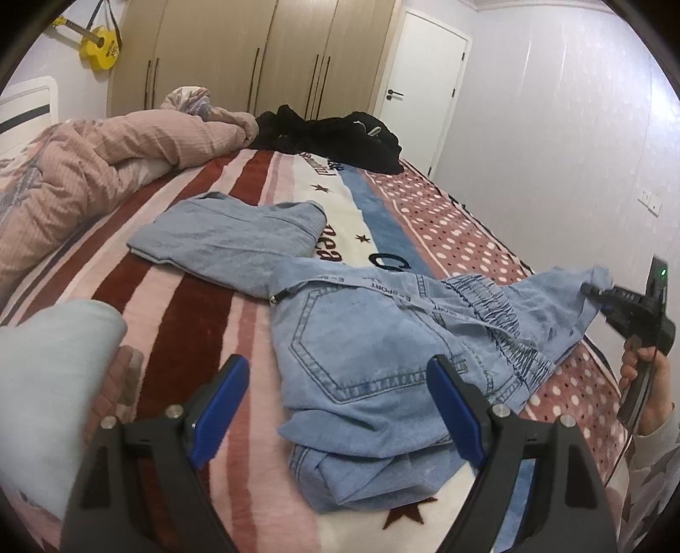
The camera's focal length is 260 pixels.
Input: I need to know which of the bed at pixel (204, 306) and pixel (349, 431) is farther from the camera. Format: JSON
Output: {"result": "bed at pixel (204, 306)"}
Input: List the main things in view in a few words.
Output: Jeans, bed, bedding, pillow, dark clothing, wardrobe, door, toy guitar, grippers, hand
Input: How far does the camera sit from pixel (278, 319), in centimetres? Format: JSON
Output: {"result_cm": 22.4}
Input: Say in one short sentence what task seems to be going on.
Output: Someone seems to be using grippers to fold or straighten a pair of jeans on a bed.
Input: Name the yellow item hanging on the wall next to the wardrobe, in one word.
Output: Ukulele
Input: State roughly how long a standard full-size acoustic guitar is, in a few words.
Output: About one metre
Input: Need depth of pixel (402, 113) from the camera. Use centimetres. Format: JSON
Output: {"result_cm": 213.8}
